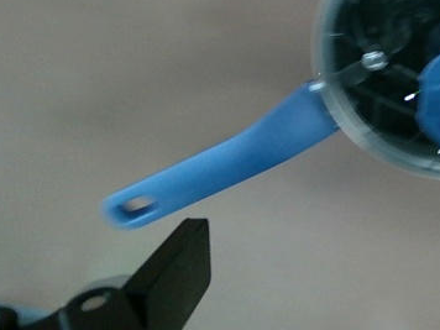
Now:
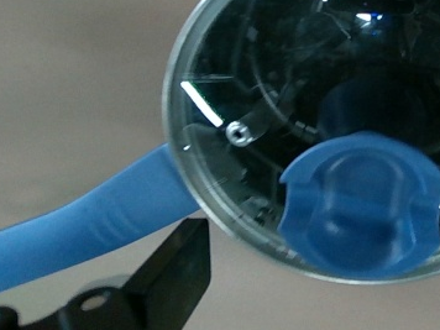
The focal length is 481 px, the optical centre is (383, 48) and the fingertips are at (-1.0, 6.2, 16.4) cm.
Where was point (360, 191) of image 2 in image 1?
out of view
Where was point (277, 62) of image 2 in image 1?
[378, 19]
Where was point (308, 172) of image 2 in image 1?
[439, 72]
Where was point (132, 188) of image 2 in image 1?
[285, 119]
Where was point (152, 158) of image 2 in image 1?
[298, 96]
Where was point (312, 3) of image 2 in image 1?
out of view
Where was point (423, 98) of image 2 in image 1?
out of view
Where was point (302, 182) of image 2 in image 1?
[436, 79]
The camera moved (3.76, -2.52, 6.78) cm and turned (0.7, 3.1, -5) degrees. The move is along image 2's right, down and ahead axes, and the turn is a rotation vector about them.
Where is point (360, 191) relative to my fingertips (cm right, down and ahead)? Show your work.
In image 1: out of view, so can't triangulate
Estimated depth ~ 16.4 cm
Right of the camera = (x - centre x) * depth / focal length = (360 - 383) * 16.4 / 481 = -0.8 cm
Down from the camera = (y - centre y) * depth / focal length = (191 - 48) * 16.4 / 481 = 4.9 cm
From the fingertips = (right, down, depth) - fingertips = (-0.8, 4.9, 16.4) - (-1.0, 6.2, 16.4) = (0.2, -1.3, 0.0) cm
Would the fingertips close on that exact spot? maybe
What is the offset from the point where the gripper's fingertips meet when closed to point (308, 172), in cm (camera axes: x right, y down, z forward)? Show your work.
In image 1: (439, 72)
Lens distortion: small
Without the rotation = (439, 72) rotated by (-0.7, -3.1, 5) degrees = (410, 81)
Parallax in x = 410 - 308 = 102 px
Pixels from centre = 410 - 383 = 27 px
Depth = (focal length * move right - pixels from centre * move ahead) / parallax = (481 * 3.76 - 27 * 6.78) / 102 = (1808.56 - 183.06) / 102 = 1625.5 / 102 = 15.9 cm
Right of the camera = (x - centre x) * depth / focal length = (308 - 383) * 15.9 / 481 = -2.5 cm
Down from the camera = (y - centre y) * depth / focal length = (172 - 48) * 15.9 / 481 = 4.1 cm
From the fingertips = (right, down, depth) - fingertips = (-2.5, 4.1, 15.9) - (-1.0, 6.2, 16.4) = (-1.5, -2.1, -0.5) cm
Would the fingertips close on that exact spot? no
